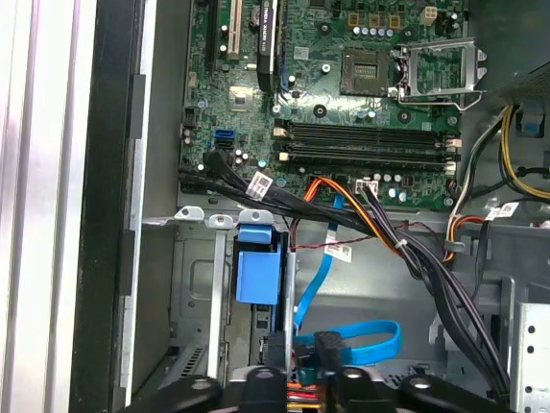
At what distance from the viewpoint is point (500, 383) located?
0.218 m

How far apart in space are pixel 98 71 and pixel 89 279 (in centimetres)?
9.8

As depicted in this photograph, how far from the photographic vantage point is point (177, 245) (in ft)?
1.148

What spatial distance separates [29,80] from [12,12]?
0.067m

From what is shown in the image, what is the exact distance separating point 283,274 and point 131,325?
0.081 m

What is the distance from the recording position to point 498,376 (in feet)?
0.722

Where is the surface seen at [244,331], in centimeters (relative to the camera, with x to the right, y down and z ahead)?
(-1.6, 6.6, 20.1)

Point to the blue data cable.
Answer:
[361, 355]

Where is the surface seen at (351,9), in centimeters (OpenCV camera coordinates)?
(6.9, -17.7, 33.7)

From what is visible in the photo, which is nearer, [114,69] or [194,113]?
[114,69]

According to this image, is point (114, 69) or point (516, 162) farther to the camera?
point (516, 162)

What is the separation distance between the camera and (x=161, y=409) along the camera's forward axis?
0.094 metres

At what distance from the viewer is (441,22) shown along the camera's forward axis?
33.3cm

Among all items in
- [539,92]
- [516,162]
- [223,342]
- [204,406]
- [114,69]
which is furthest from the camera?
[516,162]

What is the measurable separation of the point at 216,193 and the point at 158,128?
0.091 metres

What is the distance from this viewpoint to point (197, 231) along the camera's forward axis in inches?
13.77

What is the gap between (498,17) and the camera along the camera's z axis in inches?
11.62

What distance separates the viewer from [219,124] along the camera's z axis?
336 millimetres
